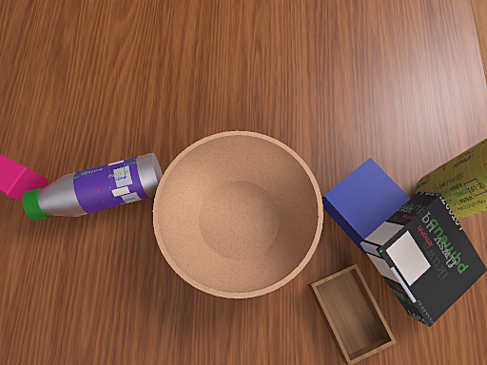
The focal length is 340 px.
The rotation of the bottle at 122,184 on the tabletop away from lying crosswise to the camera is 15°.
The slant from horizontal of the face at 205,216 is 0°.
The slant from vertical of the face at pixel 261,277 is 34°.
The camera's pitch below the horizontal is 74°.
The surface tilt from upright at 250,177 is 52°.
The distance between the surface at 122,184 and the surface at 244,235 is 13 cm.
